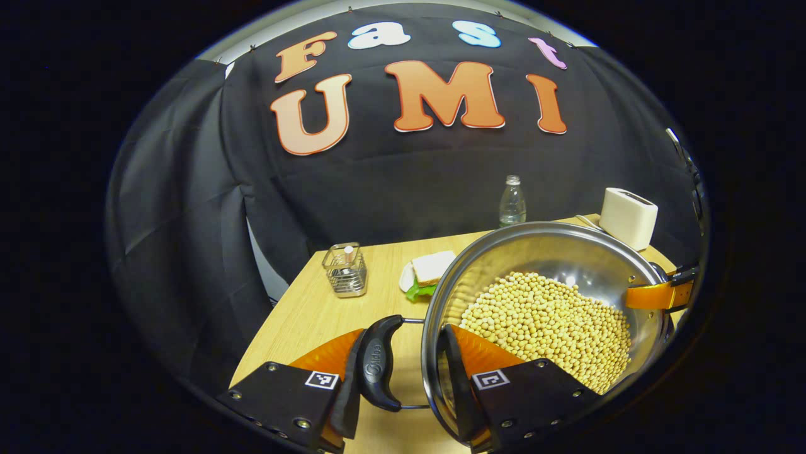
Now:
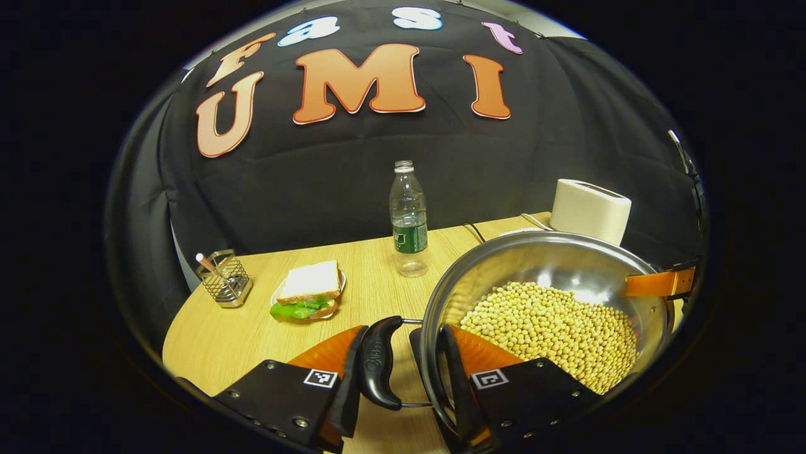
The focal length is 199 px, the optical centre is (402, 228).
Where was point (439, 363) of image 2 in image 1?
on the gripper
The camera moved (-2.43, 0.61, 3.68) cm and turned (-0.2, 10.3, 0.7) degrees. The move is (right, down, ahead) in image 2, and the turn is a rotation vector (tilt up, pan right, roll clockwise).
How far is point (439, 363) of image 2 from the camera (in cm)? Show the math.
In image 1: it moves with the camera, so can't triangulate
Estimated depth ~ 9.2 cm
